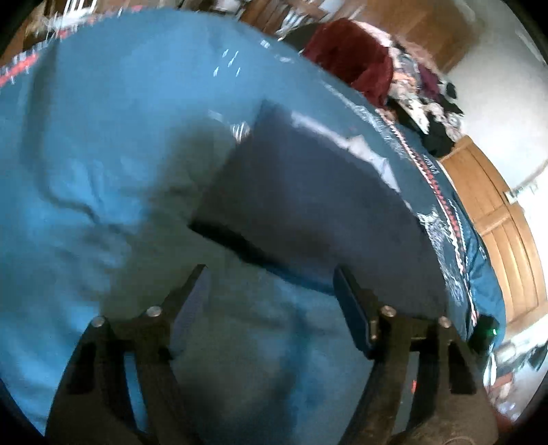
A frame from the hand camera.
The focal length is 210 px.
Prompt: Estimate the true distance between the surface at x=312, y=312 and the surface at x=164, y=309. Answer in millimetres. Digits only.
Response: 102

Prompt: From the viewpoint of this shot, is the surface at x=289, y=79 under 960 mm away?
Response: Yes

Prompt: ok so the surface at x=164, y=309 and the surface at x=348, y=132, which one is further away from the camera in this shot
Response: surface at x=348, y=132

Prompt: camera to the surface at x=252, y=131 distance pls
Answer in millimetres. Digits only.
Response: 216

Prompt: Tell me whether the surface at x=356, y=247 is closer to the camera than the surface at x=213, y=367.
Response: No

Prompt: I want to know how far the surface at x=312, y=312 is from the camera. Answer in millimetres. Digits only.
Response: 137

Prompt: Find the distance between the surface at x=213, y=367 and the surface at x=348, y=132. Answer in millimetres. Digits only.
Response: 459

